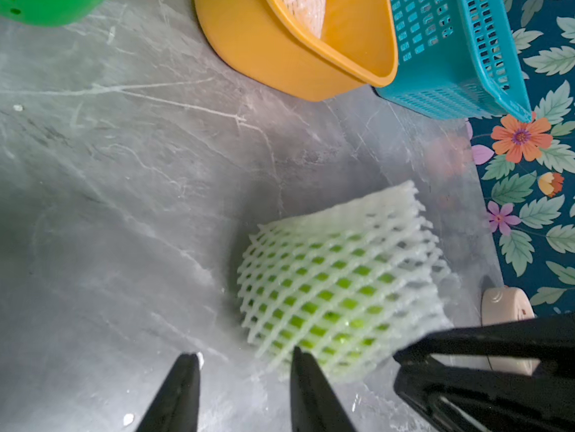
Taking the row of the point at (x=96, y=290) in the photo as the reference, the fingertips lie below it.
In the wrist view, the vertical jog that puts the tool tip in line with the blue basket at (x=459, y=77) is 3 centimeters up.
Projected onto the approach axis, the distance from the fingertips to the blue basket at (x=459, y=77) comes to 25 centimeters.
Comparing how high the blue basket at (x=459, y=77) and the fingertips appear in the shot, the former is higher.
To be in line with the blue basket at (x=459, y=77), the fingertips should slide 19 centimeters right.
